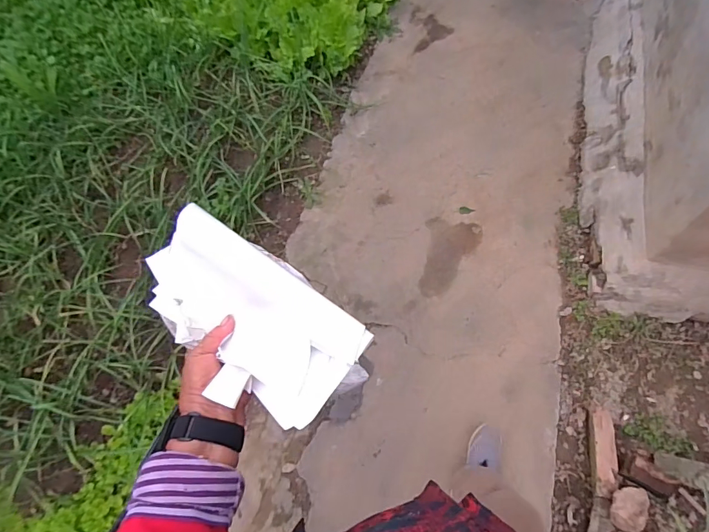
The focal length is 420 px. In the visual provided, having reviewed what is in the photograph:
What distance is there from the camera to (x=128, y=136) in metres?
1.557

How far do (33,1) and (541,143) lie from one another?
1.980 metres

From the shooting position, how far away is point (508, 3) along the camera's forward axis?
1788 millimetres

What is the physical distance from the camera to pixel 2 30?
1.579 m

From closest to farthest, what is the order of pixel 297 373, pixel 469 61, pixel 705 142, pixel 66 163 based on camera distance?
1. pixel 297 373
2. pixel 705 142
3. pixel 66 163
4. pixel 469 61

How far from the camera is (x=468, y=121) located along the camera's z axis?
1603mm

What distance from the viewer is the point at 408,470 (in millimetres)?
1132

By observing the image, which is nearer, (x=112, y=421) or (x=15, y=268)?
(x=112, y=421)

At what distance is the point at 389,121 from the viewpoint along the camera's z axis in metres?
1.624

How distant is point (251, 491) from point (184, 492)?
3.067 feet

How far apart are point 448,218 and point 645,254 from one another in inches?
23.85

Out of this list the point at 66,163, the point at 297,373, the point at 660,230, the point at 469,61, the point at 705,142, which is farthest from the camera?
the point at 469,61

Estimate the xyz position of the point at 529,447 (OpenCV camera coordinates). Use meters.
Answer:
(0.500, 0.514, 1.139)

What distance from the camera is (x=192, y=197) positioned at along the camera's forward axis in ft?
4.579

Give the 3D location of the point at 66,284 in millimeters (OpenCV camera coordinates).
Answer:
(-898, 61, 1368)

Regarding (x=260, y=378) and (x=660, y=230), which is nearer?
(x=260, y=378)

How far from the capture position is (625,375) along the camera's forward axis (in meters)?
1.188

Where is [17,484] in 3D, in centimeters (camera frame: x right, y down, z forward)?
(-88.6, 58.0, 114.7)

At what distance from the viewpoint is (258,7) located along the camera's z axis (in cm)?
161.7

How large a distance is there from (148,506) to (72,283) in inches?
49.38

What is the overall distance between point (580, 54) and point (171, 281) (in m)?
1.847

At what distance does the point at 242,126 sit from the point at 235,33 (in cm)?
37.2
